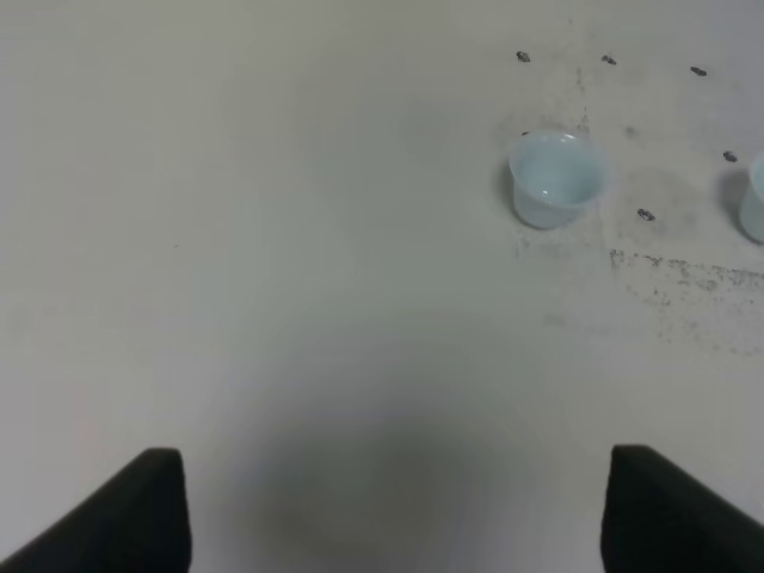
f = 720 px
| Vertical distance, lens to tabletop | 33 cm. |
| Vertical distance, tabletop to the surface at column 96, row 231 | 0 cm. |
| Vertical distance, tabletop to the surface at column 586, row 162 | 3 cm. |
